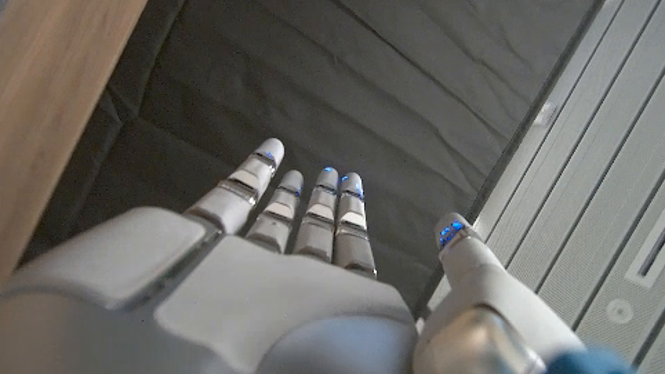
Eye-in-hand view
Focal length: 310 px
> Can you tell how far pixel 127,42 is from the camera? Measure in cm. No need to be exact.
59 cm, roughly.
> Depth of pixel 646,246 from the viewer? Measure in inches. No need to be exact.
I'd say 38 in.
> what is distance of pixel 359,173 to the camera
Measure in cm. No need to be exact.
Around 70 cm.
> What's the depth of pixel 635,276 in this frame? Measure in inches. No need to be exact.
Somewhere near 38 in.
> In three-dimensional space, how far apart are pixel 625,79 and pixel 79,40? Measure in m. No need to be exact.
approx 1.91 m
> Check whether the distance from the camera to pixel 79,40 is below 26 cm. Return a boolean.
False
